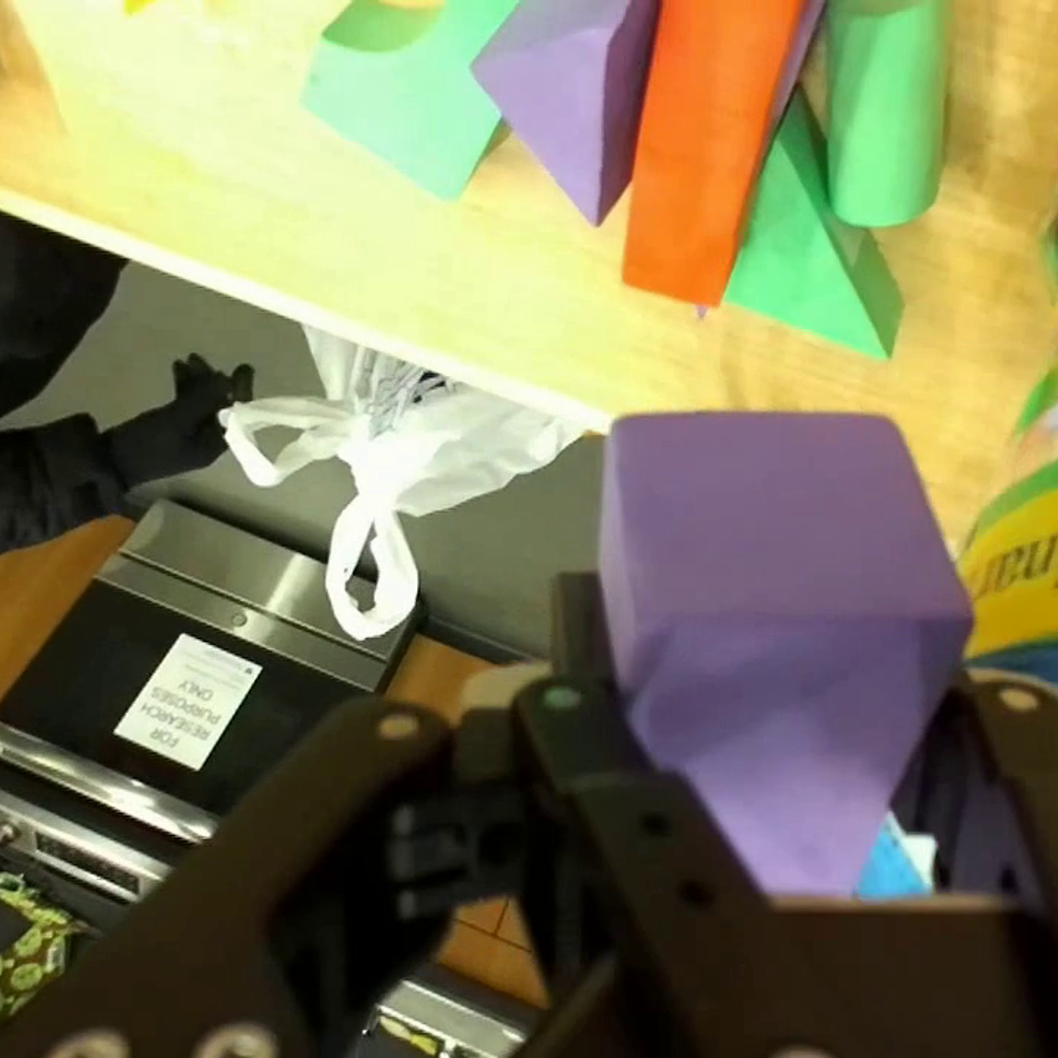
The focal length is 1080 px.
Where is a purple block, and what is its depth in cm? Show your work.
Location: (783, 589)
Opposite edges: (614, 654), (960, 654)
Apparent span = 960 - 614 = 346 px
Actual span ≈ 4.0 cm
Distance = focal length * actual span / apparent span = 1080 * 4.0 / 346 = 12.5 cm
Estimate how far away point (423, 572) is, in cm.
274.4
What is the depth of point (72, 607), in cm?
261.5
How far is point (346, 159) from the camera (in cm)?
49.9
